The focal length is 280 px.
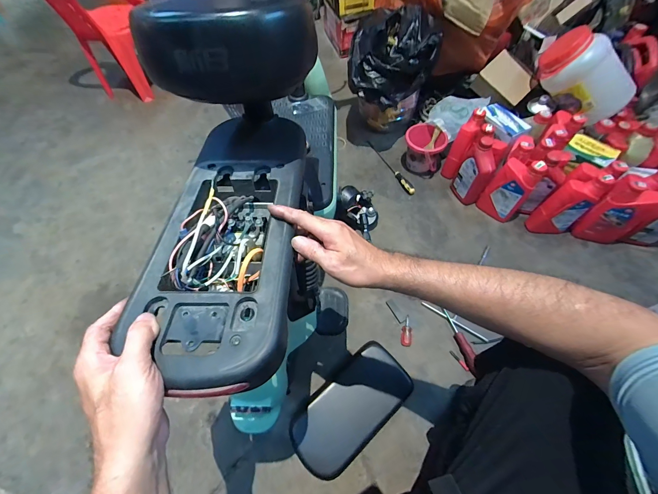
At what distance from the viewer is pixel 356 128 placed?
1334mm

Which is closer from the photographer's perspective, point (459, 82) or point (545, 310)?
point (545, 310)

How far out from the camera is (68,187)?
1223mm

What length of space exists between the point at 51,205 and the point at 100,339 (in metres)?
1.307

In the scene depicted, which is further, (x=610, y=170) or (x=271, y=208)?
(x=610, y=170)

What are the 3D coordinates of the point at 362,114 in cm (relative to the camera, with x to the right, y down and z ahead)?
(15.8, -61.7, 132.6)

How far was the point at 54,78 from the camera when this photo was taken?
1.714 metres

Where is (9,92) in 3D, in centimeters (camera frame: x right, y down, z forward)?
(-185.4, -89.4, 165.2)

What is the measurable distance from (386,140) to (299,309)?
0.985 m

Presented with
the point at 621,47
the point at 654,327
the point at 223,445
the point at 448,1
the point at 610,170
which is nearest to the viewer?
the point at 654,327

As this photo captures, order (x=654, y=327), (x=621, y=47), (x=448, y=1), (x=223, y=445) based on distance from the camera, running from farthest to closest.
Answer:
(x=621, y=47) → (x=448, y=1) → (x=223, y=445) → (x=654, y=327)

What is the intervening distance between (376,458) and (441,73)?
138.2cm

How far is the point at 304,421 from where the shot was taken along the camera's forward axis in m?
0.660

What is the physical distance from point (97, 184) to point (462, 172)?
4.839 ft

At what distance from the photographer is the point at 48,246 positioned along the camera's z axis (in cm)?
103.4

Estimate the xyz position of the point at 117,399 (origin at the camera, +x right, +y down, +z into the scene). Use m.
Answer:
(-0.169, 0.121, 0.227)

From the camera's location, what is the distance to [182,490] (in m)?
0.649

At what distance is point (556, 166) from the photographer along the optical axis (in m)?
0.887

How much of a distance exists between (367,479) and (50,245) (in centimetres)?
128.7

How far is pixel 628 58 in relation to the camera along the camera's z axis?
3.981ft

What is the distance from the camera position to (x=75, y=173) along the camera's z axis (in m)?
1.275

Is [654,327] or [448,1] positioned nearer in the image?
[654,327]

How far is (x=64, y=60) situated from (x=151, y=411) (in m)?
2.651
